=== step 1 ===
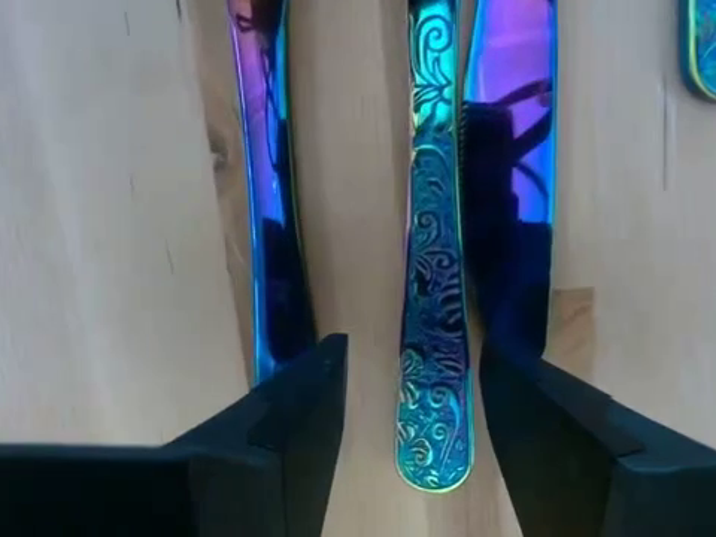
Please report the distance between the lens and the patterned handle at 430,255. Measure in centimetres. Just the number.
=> 10.5
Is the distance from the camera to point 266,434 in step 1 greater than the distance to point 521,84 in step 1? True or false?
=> False.
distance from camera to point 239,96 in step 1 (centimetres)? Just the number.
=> 11.0
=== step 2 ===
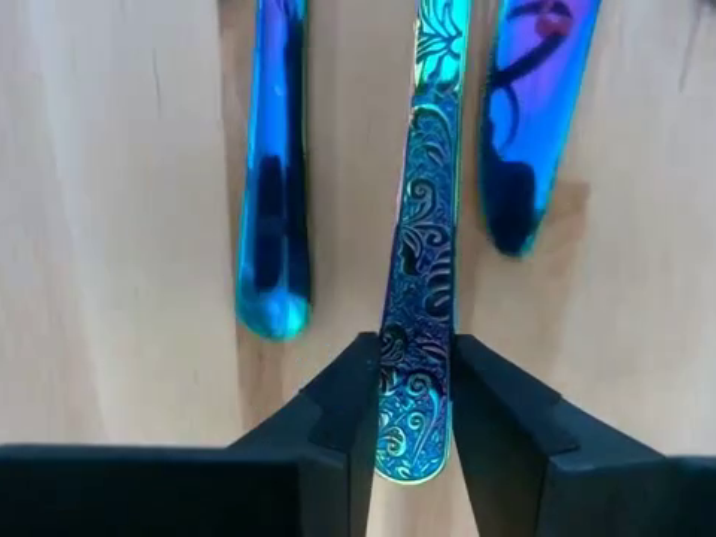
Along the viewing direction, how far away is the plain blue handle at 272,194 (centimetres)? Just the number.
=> 11.5
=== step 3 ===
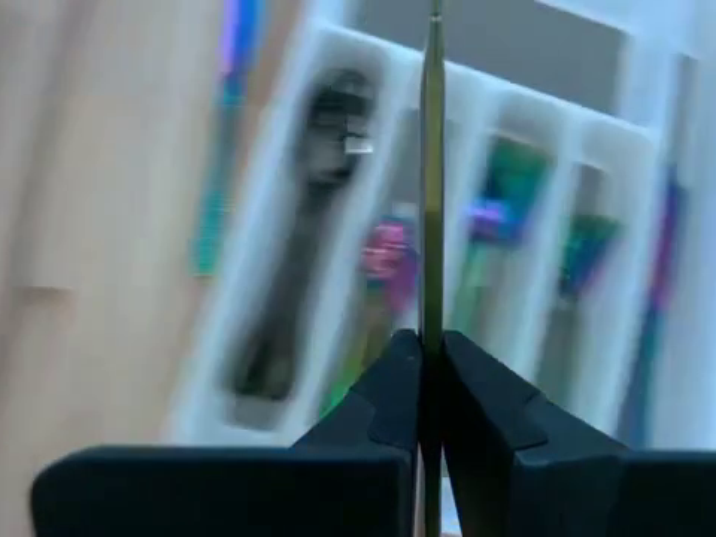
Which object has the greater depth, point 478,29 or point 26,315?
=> point 478,29
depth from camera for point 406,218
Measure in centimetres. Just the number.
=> 31.5
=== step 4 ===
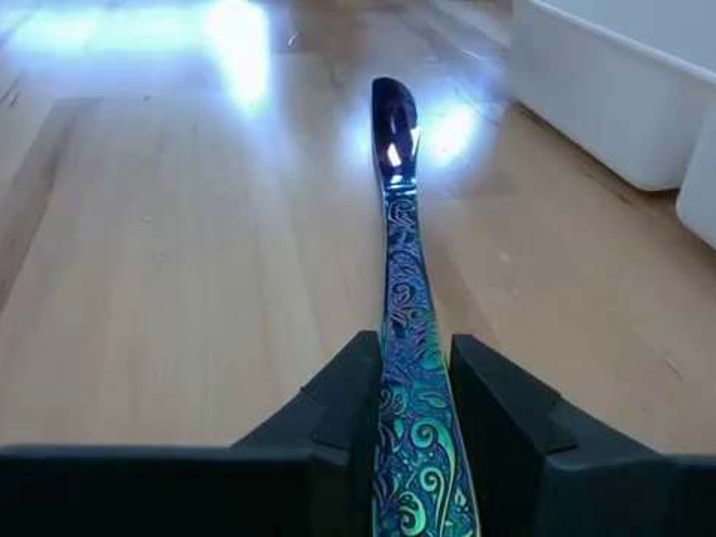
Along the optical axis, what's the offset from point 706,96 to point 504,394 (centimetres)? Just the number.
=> -7.1
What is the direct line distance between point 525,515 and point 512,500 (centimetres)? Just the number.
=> 0.4
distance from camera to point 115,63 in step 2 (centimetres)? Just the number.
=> 11.0
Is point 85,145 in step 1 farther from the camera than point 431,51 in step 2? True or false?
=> True.
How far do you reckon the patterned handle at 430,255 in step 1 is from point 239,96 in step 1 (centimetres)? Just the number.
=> 5.6
